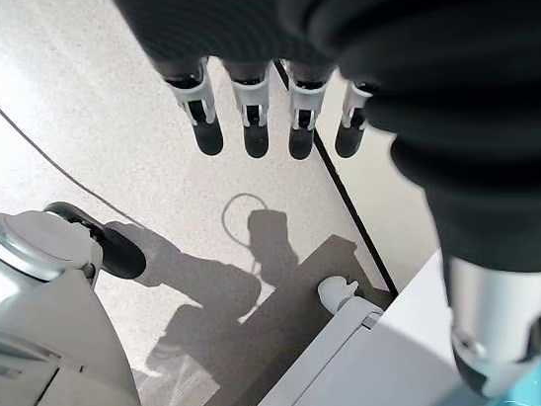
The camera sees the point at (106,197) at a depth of 61.3 cm.
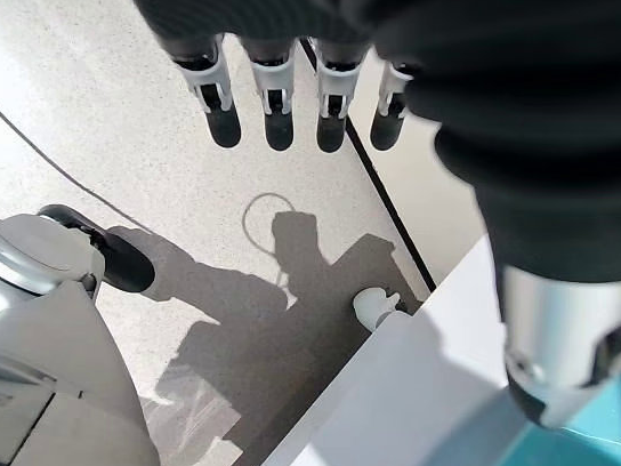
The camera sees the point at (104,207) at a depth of 59.3 cm.
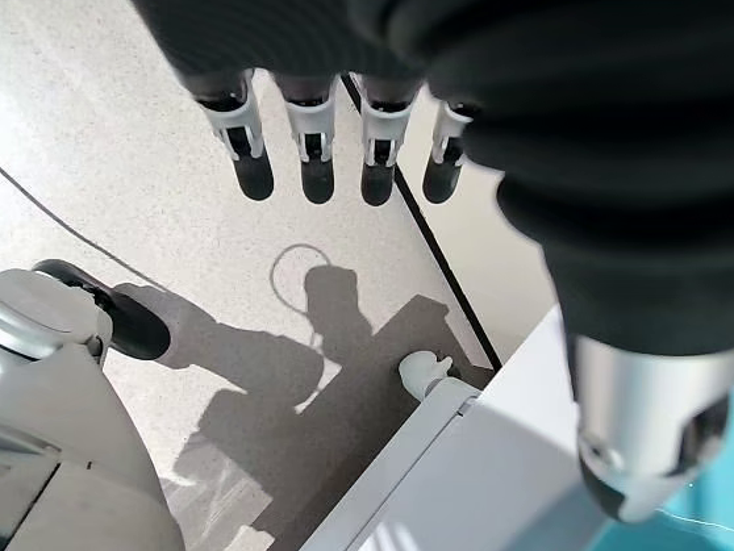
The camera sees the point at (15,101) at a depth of 52.9 cm.
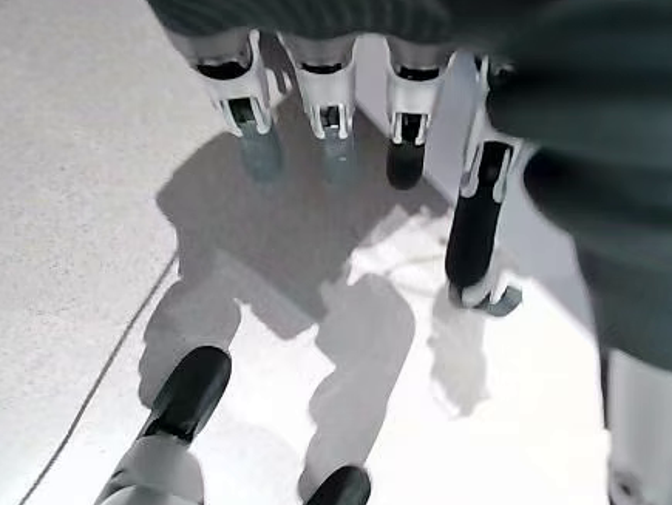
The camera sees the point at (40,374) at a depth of 60.3 cm.
